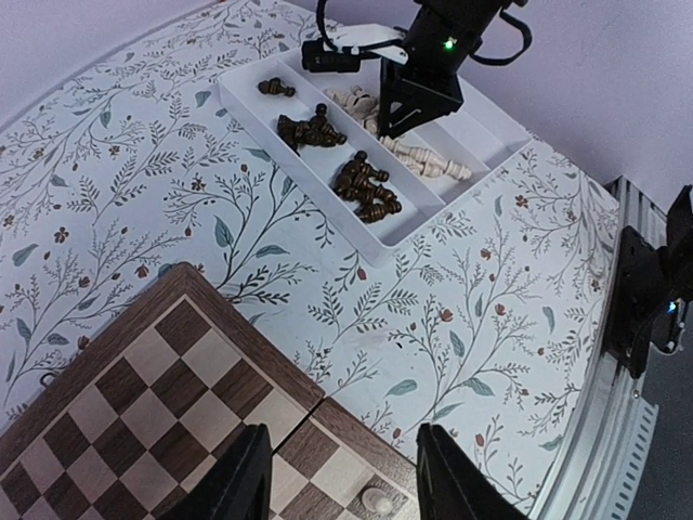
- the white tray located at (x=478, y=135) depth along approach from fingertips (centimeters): 37.9
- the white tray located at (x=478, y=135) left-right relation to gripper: right
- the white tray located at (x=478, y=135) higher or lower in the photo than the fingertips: higher
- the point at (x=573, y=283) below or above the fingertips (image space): above
